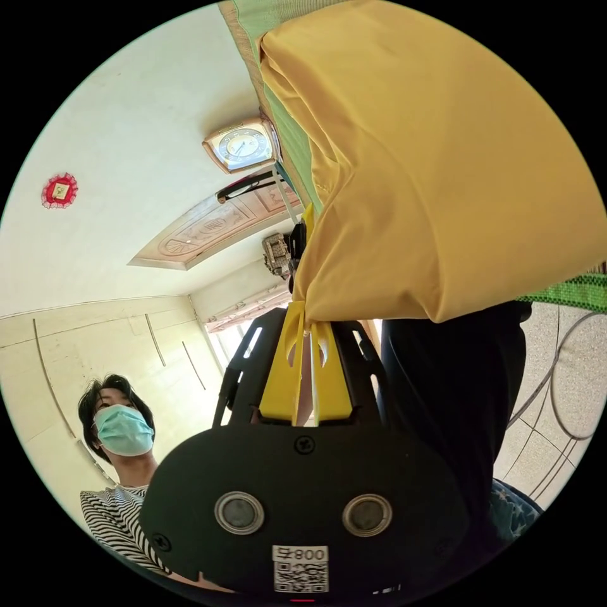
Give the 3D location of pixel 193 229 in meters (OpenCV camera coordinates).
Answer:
(-1.175, -0.820, 1.535)

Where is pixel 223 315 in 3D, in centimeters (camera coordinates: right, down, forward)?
(-163.4, 13.4, 332.1)

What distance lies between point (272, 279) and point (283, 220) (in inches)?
51.93

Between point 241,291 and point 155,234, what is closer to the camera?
point 155,234

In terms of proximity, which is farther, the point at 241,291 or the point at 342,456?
the point at 241,291

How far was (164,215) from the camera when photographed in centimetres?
100.4

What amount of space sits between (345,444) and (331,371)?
0.109 ft

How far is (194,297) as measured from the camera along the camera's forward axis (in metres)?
3.38

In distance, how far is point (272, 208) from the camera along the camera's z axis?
6.064ft

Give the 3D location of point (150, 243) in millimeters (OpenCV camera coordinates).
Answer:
(-1534, -646, 1289)

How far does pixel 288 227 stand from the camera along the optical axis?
2.35 meters

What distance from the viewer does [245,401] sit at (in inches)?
2.40

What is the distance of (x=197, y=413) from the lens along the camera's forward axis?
244.0cm

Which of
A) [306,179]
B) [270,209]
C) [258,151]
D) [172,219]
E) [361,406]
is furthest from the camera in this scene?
[270,209]

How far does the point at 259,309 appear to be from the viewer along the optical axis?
10.689 feet

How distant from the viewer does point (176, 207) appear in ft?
3.29

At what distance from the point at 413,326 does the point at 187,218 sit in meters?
1.84

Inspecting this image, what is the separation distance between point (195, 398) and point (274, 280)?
262.5cm

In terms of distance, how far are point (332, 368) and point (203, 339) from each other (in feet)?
13.23

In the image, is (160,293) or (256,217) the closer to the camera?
(256,217)

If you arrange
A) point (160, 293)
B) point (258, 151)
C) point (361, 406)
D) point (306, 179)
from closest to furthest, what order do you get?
point (361, 406) < point (306, 179) < point (258, 151) < point (160, 293)

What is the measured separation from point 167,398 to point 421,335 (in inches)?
127.82

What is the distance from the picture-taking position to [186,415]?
221.7cm
